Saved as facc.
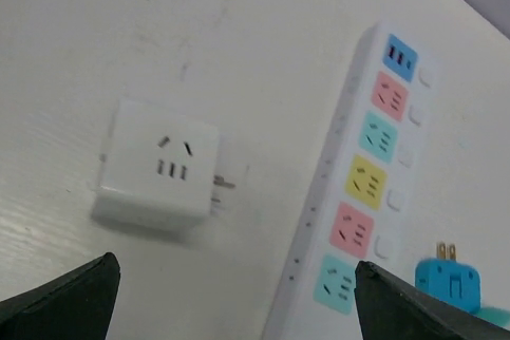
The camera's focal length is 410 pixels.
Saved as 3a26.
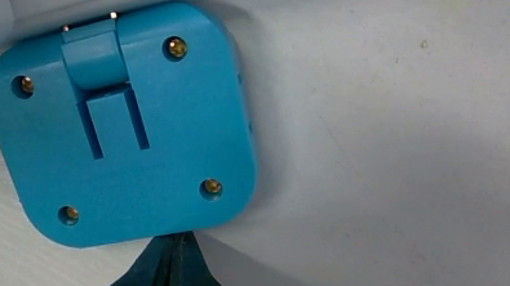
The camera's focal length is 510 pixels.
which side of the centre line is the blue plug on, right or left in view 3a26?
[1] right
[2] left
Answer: [2] left
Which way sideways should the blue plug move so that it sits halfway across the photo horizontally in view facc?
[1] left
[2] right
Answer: [1] left
